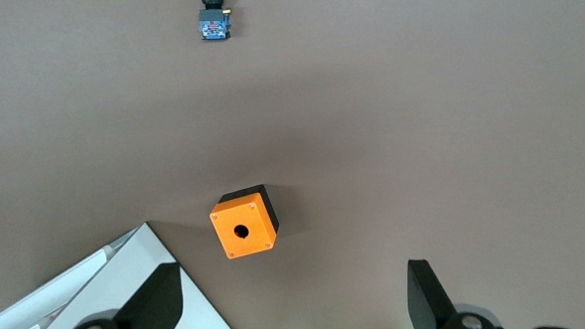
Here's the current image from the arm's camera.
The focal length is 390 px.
Horizontally speaking, is the orange box at 243,219 right of the tool tip? (Y/N)
N.

From the camera, how far is the orange box at 243,219?
546 millimetres.

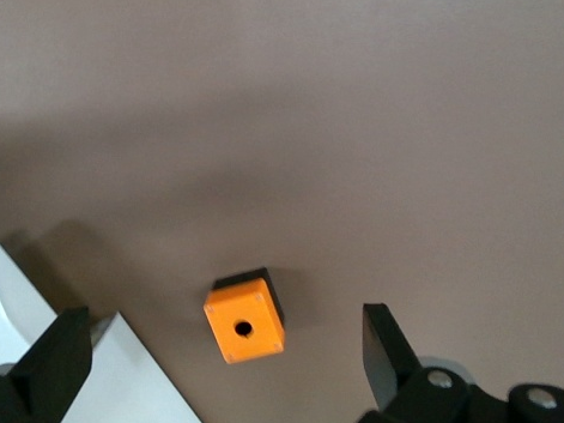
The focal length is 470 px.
From the camera, how far is the orange box at 243,309?
529 millimetres.

